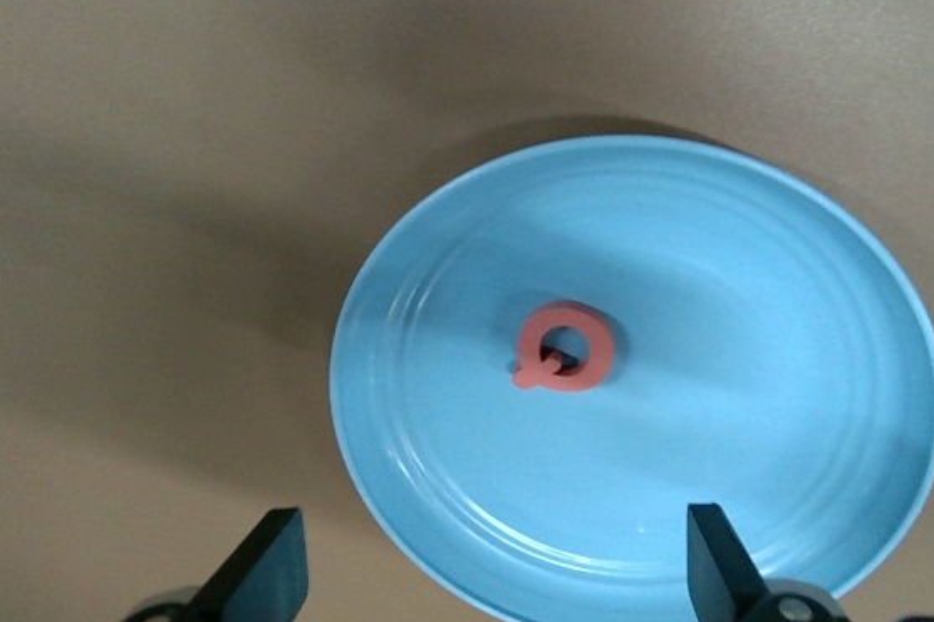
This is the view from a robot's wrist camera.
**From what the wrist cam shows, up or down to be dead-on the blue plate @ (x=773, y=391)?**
up

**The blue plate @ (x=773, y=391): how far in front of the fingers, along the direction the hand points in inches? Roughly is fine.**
about 2 inches

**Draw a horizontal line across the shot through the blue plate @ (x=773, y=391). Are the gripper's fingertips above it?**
no

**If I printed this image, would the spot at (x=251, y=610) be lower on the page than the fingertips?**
yes

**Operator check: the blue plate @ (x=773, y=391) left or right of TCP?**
right

